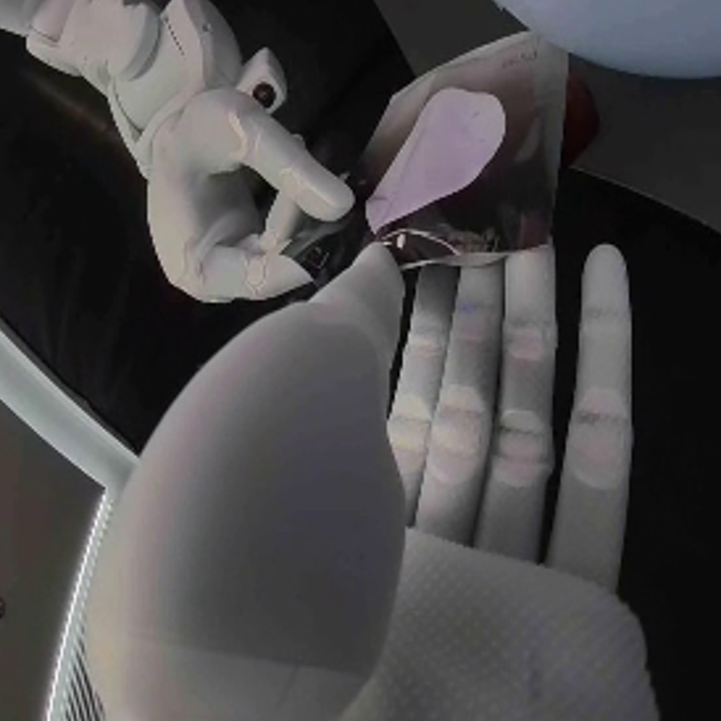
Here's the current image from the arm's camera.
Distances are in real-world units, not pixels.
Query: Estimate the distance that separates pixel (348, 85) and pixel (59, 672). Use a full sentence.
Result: In the real scene, pixel (348, 85) and pixel (59, 672) are separated by 1.778 metres, point to point.
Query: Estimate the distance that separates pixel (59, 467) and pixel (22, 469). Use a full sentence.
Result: In the real scene, pixel (59, 467) and pixel (22, 469) are separated by 0.167 metres, point to point.
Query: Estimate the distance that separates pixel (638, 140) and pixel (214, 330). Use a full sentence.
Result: In the real scene, pixel (638, 140) and pixel (214, 330) are separated by 1.382 metres, point to point.
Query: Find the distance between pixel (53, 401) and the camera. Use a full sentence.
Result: From the look of it, pixel (53, 401) is 1.181 metres from the camera.
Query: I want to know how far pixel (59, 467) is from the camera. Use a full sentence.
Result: The estimated depth of pixel (59, 467) from the camera is 1.104 metres.
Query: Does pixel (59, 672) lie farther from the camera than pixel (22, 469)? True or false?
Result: False.
